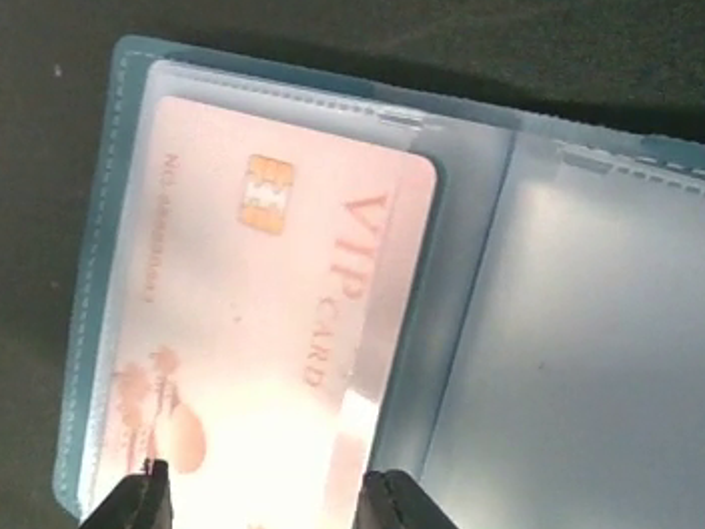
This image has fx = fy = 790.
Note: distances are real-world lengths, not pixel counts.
straight-line distance point (661, 403) to point (79, 1) ... 140 millimeters
camera range to point (79, 1) ... 165 millimeters
range to point (661, 403) ... 95 millimeters
distant one of point (515, 297), point (41, 19) ... Point (41, 19)
point (89, 503) vs point (203, 381) nearer ... Point (203, 381)
